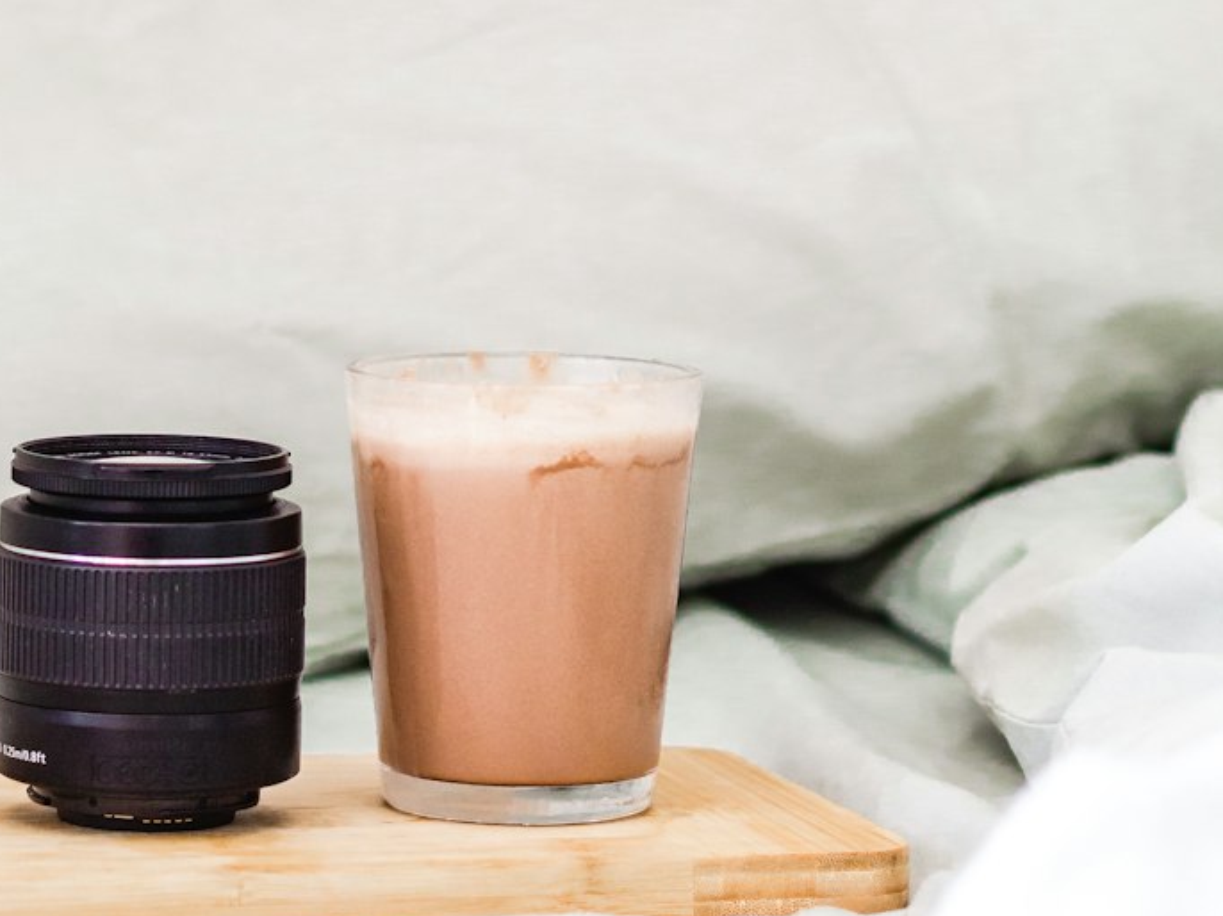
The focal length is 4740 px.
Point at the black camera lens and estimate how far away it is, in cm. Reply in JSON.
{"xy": [148, 628], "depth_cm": 103.4}
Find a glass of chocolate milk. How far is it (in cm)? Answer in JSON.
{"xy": [519, 572], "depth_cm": 104.8}
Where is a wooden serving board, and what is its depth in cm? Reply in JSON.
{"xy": [236, 870], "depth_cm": 100.8}
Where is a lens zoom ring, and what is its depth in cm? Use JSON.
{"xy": [148, 622], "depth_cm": 103.4}
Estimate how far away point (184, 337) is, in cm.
120.7
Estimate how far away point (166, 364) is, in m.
1.21
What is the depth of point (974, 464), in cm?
123.8
